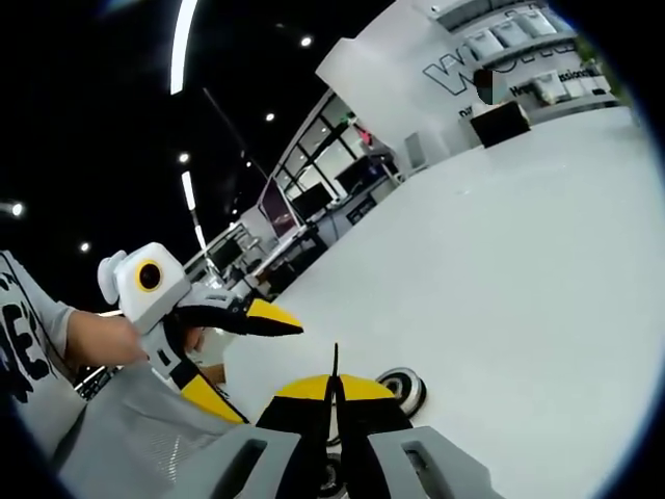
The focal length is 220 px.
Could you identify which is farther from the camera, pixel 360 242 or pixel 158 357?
pixel 360 242

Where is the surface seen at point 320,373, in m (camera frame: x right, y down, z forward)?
(-0.016, 0.123, 0.229)

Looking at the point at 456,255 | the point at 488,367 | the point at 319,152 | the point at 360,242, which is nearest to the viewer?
the point at 488,367

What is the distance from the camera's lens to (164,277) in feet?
0.50

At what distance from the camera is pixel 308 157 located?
12.369 ft

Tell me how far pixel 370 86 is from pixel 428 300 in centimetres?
258.1

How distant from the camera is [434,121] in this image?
67.92 inches

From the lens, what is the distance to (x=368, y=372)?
189 mm

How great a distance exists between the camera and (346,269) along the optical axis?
47.5 cm

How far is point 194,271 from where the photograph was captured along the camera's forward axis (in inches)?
159.21

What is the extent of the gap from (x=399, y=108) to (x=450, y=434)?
2.54 meters

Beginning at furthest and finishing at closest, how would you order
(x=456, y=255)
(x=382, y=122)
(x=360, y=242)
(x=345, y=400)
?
(x=382, y=122), (x=360, y=242), (x=456, y=255), (x=345, y=400)

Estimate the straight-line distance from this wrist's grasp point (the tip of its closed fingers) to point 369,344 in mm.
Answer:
107

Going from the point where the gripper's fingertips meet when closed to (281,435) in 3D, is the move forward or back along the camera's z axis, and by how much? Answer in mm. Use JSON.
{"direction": "back", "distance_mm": 76}

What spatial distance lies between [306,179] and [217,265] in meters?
2.32

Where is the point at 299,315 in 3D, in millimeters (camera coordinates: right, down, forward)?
(-68, 99, 421)

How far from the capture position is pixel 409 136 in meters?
1.92

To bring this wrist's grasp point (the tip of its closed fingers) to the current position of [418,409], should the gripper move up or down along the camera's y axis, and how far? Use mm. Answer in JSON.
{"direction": "down", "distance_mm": 38}

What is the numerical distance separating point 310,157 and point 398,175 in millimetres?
2159

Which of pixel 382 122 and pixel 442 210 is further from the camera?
pixel 382 122

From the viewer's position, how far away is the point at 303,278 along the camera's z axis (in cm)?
65.6

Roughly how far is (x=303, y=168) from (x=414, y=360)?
170.13 inches

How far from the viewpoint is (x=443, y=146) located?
1.82 meters

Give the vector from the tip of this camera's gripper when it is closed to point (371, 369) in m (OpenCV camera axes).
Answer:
(0.031, 0.037, 0.064)

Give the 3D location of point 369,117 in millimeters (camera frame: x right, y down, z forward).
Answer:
(396, -1660, 2065)

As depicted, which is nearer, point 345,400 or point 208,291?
point 345,400

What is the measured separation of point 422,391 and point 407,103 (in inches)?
98.39
